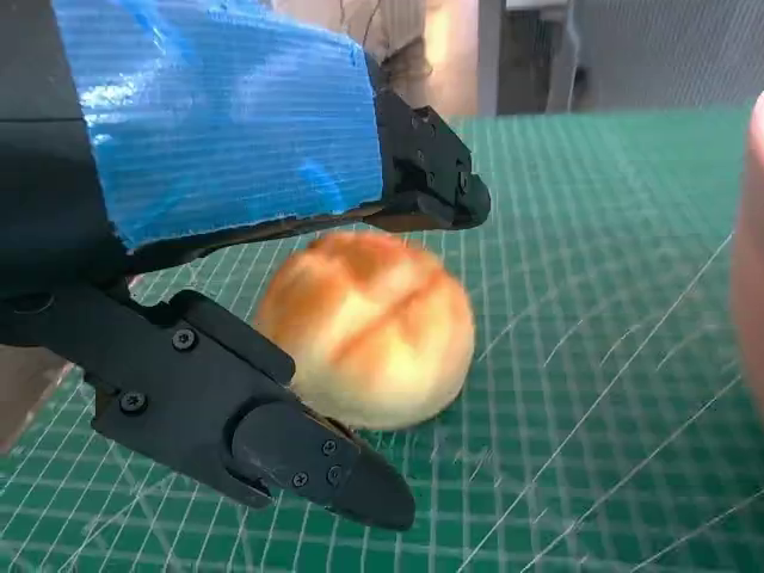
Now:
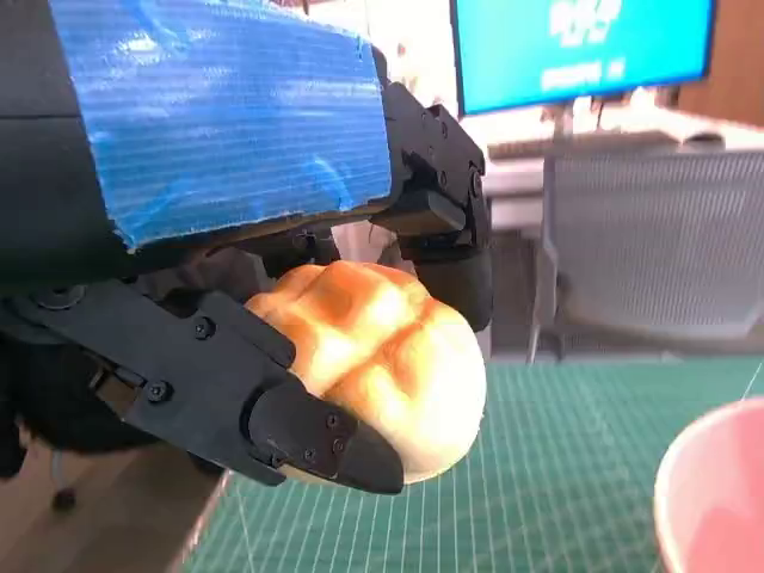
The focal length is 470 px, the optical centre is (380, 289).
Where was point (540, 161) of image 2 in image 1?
out of view
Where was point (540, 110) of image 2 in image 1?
out of view
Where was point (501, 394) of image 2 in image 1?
[508, 144]
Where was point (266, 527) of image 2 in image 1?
[225, 270]
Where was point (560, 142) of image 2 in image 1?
out of view
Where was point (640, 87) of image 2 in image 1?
out of view
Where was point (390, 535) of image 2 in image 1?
hidden
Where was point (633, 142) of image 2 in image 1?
out of view
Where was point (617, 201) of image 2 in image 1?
out of view
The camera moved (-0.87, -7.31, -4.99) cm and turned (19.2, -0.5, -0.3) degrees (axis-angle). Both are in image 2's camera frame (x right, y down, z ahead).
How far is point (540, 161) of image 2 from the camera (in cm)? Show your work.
Same point in image 1: out of view, so can't triangulate
Estimated depth ~ 96.8 cm
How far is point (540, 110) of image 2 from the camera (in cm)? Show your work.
Same point in image 1: out of view, so can't triangulate
Estimated depth ~ 117.4 cm
